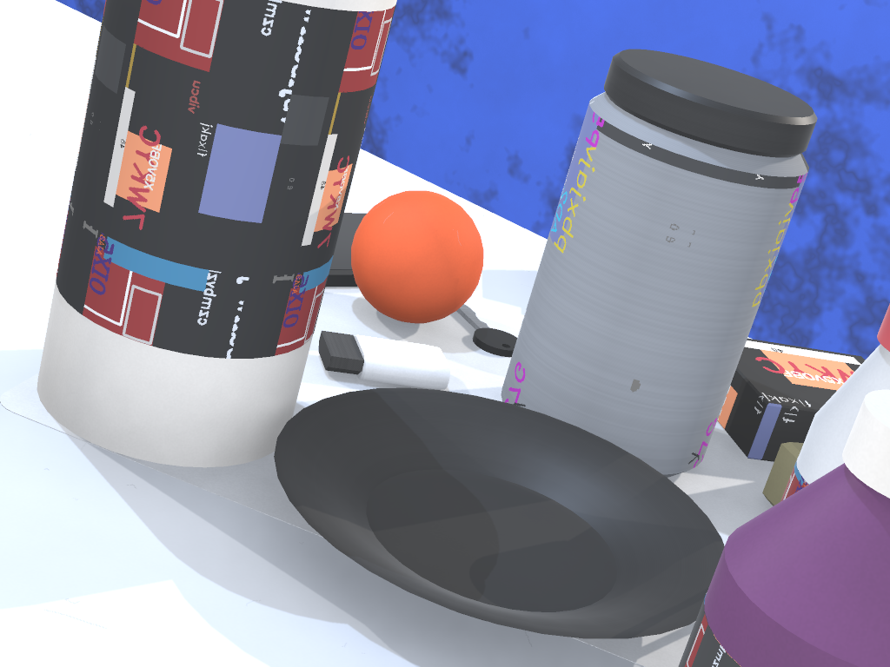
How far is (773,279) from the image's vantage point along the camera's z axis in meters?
1.098

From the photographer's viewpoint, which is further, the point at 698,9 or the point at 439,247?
the point at 698,9

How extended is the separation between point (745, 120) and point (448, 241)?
15.4 cm

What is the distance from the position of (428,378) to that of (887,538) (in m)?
0.310

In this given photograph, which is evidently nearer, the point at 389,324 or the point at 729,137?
the point at 729,137

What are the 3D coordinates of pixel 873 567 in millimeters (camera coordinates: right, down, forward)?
(85, 47, 307)

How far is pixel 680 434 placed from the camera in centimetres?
57.2

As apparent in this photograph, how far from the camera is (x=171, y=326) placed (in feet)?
1.577

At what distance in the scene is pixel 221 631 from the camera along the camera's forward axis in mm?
424

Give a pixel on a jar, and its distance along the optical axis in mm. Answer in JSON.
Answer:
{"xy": [660, 254], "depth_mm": 540}

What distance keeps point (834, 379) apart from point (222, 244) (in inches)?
12.11

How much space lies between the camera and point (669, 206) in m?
0.534

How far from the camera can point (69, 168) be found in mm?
734

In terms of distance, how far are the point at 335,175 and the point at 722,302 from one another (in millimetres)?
154

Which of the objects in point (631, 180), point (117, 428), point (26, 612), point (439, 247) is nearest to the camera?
point (26, 612)

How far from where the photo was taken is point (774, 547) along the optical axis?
0.320 meters

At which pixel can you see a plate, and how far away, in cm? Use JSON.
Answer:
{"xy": [499, 512], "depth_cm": 52.0}

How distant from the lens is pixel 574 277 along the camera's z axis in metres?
0.559

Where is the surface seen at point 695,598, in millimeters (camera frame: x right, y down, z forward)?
(77, 82, 475)
